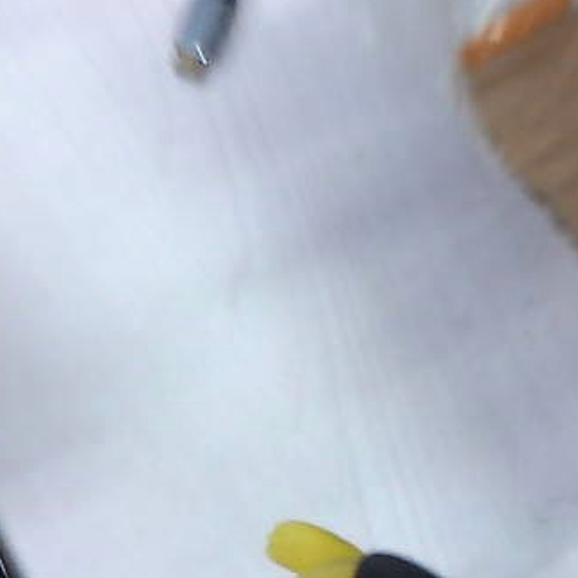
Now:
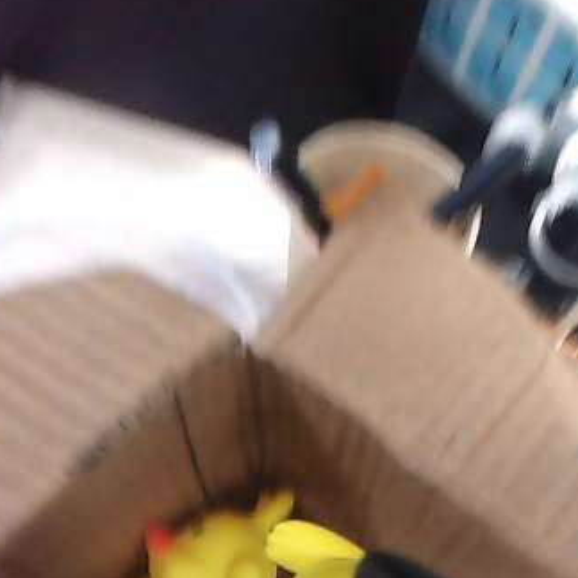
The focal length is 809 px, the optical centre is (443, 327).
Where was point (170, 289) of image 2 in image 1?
out of view
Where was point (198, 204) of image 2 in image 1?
out of view
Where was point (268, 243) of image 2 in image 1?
out of view
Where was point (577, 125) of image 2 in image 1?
out of view
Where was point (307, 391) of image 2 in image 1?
out of view
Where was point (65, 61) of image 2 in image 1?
out of view
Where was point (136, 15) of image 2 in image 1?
out of view
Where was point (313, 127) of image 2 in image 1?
out of view
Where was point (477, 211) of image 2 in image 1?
out of view
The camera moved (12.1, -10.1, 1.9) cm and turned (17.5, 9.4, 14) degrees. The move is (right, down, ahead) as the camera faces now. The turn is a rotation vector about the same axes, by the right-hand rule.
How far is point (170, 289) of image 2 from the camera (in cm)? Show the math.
Same point in image 1: out of view, so can't triangulate
Depth ≈ 20.6 cm
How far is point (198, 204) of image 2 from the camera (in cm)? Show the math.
Same point in image 1: out of view, so can't triangulate
Depth ≈ 39.8 cm
